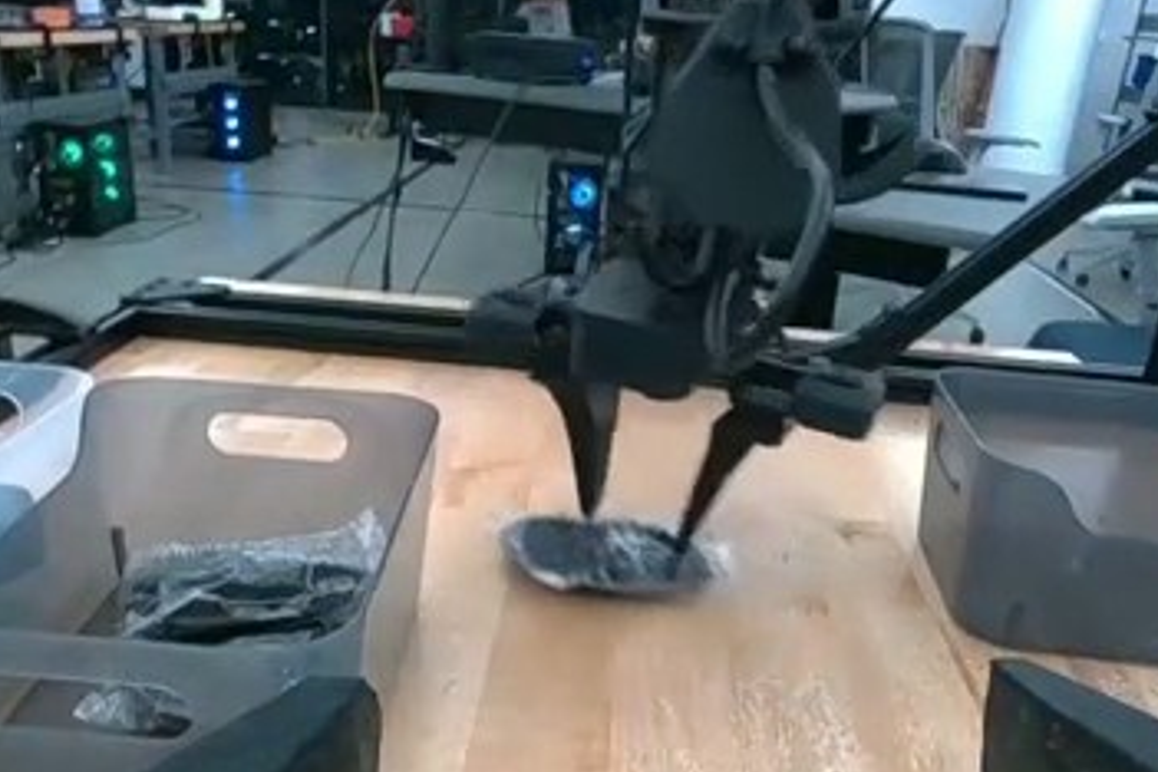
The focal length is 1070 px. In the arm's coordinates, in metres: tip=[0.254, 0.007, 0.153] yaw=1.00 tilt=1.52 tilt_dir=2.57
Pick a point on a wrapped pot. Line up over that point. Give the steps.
Wrapped pot: at (621, 559)
Spot straight below the gripper: below the picture
Offset right in the picture ≈ 0.016 m
Offset up in the picture ≈ 0.348 m
Picture right, in the arm's axes = (cos(yaw), sin(yaw)) = (cos(1.00), sin(1.00)) = (0.540, 0.841)
Picture up, in the arm's axes = (-sin(yaw), cos(yaw)) = (-0.841, 0.540)
Move = offset right × picture right + offset up × picture up = 0.016 × (0.540, 0.841) + 0.348 × (-0.841, 0.540) = (-0.284, 0.201) m
Target = tip + move = (0.254, 0.007) + (-0.284, 0.201) = (-0.030, 0.208) m
Distance to move = √((-0.284)² + 0.201²) = 0.348 m
Lined up before moving (within 0.02 m)? 0.348 ≥ 0.02, so no
